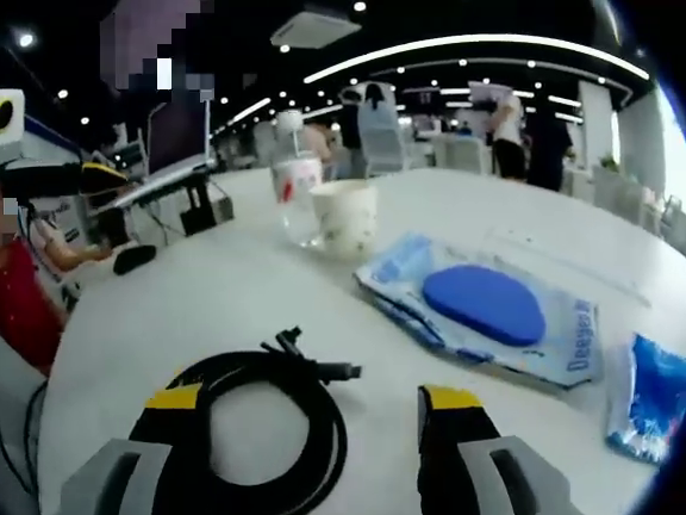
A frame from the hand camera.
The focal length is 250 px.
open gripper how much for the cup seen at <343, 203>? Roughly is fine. 59 millimetres
